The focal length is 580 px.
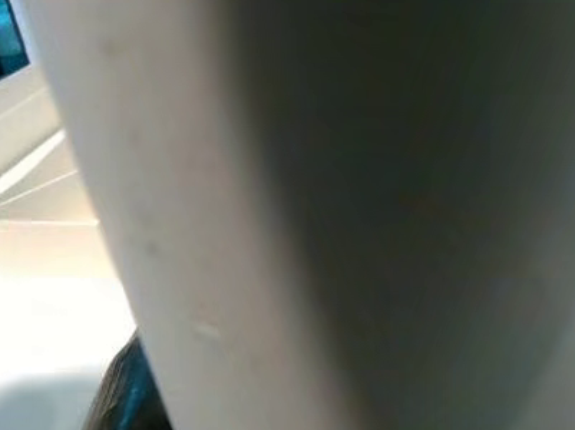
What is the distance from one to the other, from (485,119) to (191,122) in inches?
0.99

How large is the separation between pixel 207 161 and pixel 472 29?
0.03 m

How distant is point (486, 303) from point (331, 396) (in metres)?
0.02

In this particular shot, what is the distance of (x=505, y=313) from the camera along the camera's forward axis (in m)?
0.06

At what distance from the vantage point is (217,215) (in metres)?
0.05

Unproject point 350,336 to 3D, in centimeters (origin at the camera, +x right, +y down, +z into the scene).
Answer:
(0.6, 1.1, 5.6)

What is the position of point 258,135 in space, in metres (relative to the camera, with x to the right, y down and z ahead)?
(-0.002, -0.007, 0.049)

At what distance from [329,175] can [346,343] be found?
17mm

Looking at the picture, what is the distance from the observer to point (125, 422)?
0.221 feet

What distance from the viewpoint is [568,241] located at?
54 millimetres

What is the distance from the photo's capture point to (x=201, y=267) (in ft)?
0.19

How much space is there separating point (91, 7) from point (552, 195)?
45 millimetres

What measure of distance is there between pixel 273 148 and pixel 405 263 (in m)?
0.02

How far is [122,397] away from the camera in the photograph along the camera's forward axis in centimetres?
6.9

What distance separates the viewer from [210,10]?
0.150 ft

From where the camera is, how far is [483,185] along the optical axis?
0.05 m

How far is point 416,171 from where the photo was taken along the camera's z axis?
0.160 feet

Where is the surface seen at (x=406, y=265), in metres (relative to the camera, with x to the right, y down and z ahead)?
(0.011, 0.004, 0.053)
